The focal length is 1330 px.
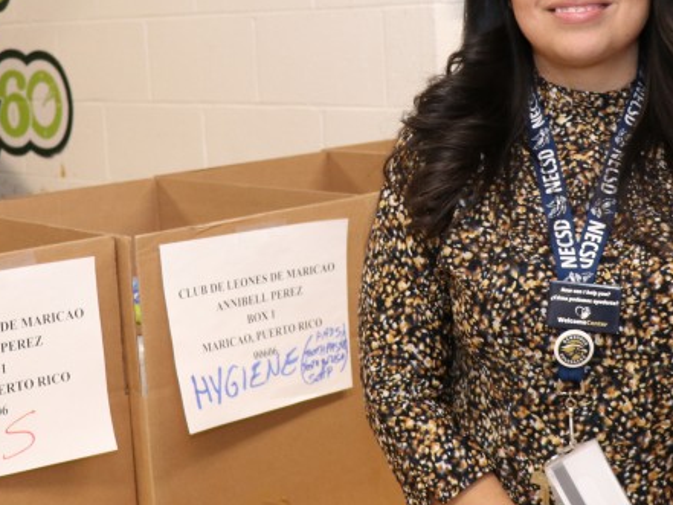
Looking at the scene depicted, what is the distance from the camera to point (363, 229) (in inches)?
70.5

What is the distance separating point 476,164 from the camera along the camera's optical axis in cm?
141

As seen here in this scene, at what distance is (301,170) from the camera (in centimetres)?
230

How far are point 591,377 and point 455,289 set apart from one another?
0.17 meters

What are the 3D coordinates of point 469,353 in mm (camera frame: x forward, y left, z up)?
(1401, -140, -105)

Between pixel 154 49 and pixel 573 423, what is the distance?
2.26 metres

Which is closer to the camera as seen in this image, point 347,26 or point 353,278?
point 353,278

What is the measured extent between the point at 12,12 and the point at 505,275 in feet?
9.18

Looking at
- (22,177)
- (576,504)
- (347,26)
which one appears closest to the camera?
(576,504)

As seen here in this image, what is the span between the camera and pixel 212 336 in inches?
64.5

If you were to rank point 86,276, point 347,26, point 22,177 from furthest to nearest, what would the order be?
1. point 22,177
2. point 347,26
3. point 86,276

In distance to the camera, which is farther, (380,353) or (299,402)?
(299,402)

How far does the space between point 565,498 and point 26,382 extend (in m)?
0.61

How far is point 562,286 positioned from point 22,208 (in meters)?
0.94

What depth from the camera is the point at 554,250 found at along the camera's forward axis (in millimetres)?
1337

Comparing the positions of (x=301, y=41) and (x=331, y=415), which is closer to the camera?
(x=331, y=415)

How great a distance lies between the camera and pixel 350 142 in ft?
9.46

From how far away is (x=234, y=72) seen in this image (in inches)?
124

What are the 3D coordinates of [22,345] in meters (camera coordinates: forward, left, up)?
(1.52, 0.35, -0.10)

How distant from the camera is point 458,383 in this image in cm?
144

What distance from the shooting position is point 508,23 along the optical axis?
1459 millimetres

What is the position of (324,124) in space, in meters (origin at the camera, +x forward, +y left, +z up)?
(2.94, 0.03, 0.28)

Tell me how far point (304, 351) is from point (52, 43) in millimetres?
2234
